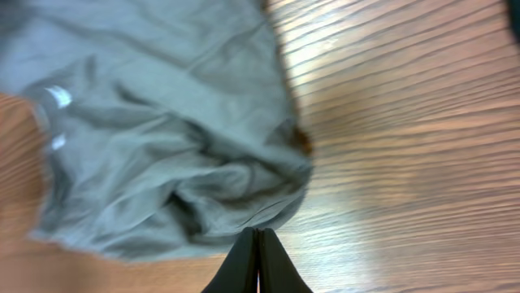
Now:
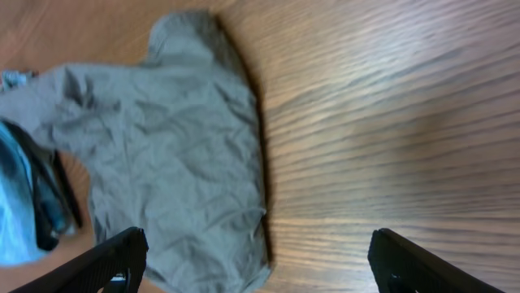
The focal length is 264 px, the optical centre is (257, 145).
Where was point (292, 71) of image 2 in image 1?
out of view
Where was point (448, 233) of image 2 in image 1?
[419, 136]
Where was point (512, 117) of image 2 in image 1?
[473, 17]
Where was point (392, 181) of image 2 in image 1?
[370, 93]
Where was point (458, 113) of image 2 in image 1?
[429, 17]
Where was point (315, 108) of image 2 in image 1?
[292, 24]
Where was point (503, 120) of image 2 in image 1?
[466, 20]
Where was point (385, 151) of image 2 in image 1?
[363, 64]
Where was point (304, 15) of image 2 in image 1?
out of view
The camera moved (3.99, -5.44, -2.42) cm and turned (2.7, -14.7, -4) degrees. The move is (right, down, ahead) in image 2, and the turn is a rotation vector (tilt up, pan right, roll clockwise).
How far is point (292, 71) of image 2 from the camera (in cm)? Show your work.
In image 1: out of view, so can't triangulate
Depth by eye ≈ 23.8 cm
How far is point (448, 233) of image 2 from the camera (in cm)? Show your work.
In image 1: (419, 136)
Lens distortion: small
With the camera's turn undone = (419, 136) rotated by (-2.7, 14.7, 4) degrees = (533, 165)
Disparity in x = 533 - 448 = 85 px
Pixels from centre = 533 - 257 = 276 px
Depth = (focal length × move right - pixels from centre × move ahead) / disparity = (264 × 3.99 - 276 × (-2.42)) / 85 = (1053.36 - (-667.92)) / 85 = 1721.28 / 85 = 20.3 cm
